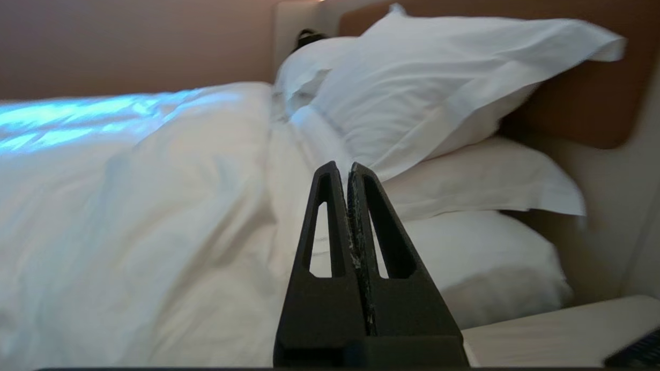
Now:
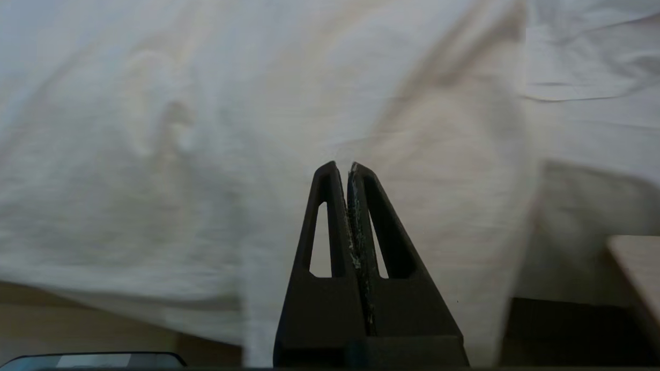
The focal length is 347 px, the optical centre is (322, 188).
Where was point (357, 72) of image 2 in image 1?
[150, 269]
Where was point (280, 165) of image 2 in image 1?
[86, 356]
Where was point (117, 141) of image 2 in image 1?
out of view
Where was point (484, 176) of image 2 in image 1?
[255, 329]
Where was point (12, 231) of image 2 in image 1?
out of view
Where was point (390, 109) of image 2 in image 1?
[173, 295]
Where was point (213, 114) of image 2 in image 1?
[35, 318]
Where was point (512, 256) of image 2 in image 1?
out of view
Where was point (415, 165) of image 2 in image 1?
[197, 334]
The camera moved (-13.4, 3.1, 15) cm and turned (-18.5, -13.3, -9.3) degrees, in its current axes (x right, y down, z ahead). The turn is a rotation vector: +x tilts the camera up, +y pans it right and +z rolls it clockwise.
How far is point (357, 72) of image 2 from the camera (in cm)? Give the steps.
In image 1: (150, 269)
Lens distortion: small
Corrected for the turn = (150, 269) rotated by (18.5, 13.3, 9.3) degrees = (242, 134)
Parallax in x = 242 - 357 = -115 px
Pixels from centre = 242 - 322 = -80 px
Depth = (focal length * move right - pixels from centre * move ahead) / parallax = (347 * (-13.4) - (-80) * 15) / (-115) = (-4649.8 - (-1200)) / (-115) = -3449.8 / (-115) = 30.0 cm
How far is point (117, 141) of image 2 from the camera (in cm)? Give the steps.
In image 1: out of view, so can't triangulate
Estimated depth ≈ 34.4 cm
